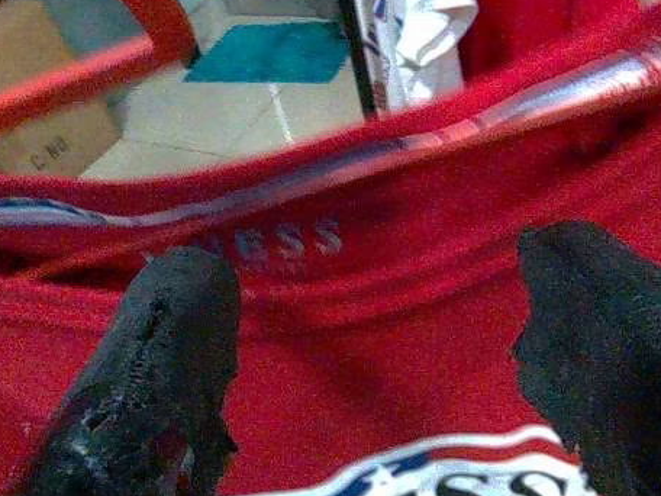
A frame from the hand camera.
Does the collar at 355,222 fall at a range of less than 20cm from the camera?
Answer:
Yep
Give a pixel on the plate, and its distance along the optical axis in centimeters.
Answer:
Can't see any plate
